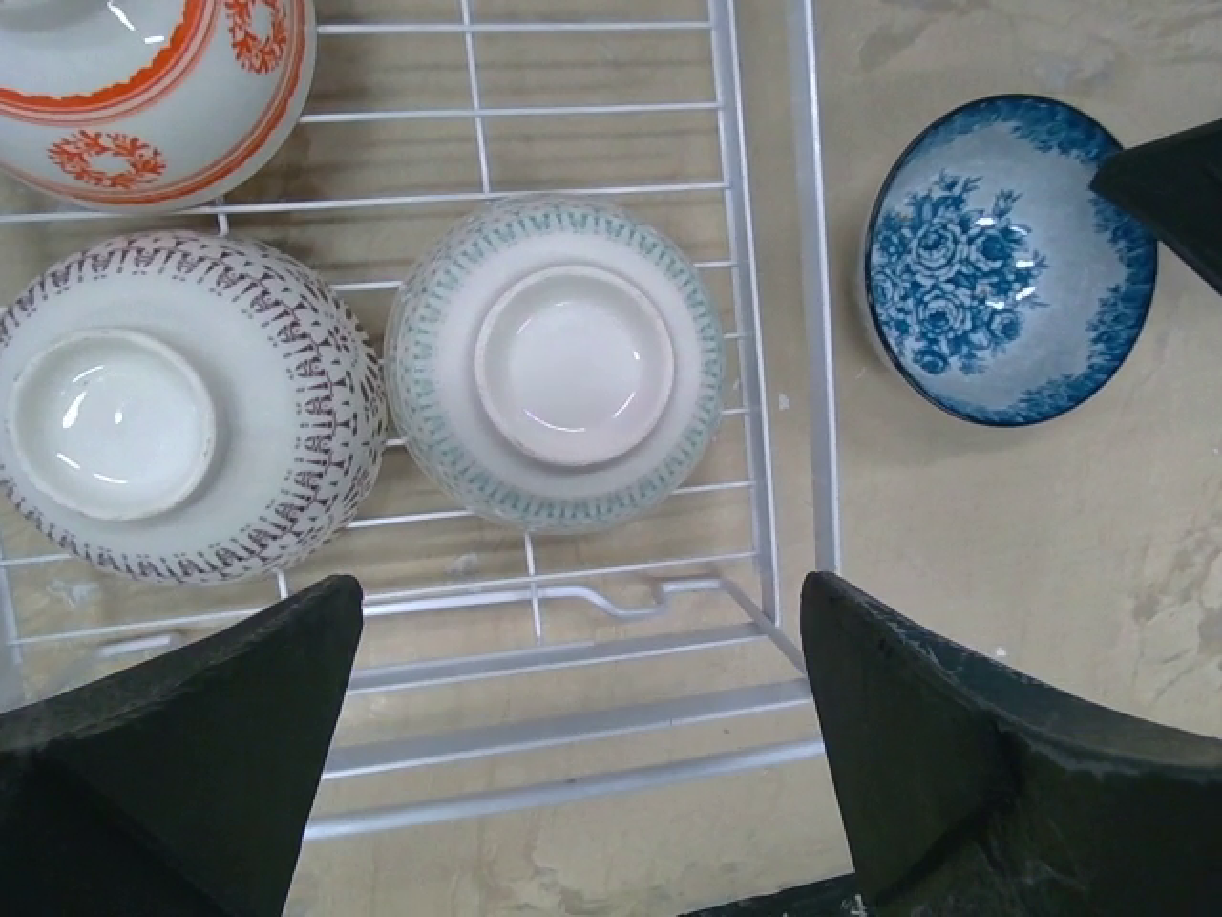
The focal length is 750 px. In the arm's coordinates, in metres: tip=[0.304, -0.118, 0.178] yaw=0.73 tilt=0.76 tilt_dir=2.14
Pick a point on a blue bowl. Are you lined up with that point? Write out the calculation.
Blue bowl: pixel (1007, 277)
Spot straight below the gripper: (552, 526)
Error right in the image ≈ 0.198 m
Error up in the image ≈ 0.090 m
Image right, in the arm's axes = (cos(yaw), sin(yaw)) = (cos(0.73), sin(0.73)) = (0.745, 0.667)
Image up, in the arm's axes = (-sin(yaw), cos(yaw)) = (-0.667, 0.745)
Move = error right × image right + error up × image up = 0.198 × (0.745, 0.667) + 0.090 × (-0.667, 0.745) = (0.087, 0.199) m
Goal = tip + move = (0.304, -0.118) + (0.087, 0.199) = (0.391, 0.081) m
Distance to move = √(0.087² + 0.199²) = 0.217 m
Lined up (within 0.02 m)? 0.217 ≥ 0.02, so no
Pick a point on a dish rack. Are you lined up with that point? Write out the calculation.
Dish rack: pixel (569, 612)
Spot straight below the gripper: (552, 526)
Error right in the image ≈ 0.012 m
Error up in the image ≈ -0.051 m
Image right, in the arm's axes = (cos(yaw), sin(yaw)) = (cos(0.73), sin(0.73)) = (0.745, 0.667)
Image up, in the arm's axes = (-sin(yaw), cos(yaw)) = (-0.667, 0.745)
Move = error right × image right + error up × image up = 0.012 × (0.745, 0.667) + (-0.051) × (-0.667, 0.745) = (0.043, -0.030) m
Goal = tip + move = (0.304, -0.118) + (0.043, -0.030) = (0.347, -0.148) m
Distance to move = √(0.043² + (-0.030)²) = 0.052 m
Lined up (within 0.02 m)? 0.052 ≥ 0.02, so no
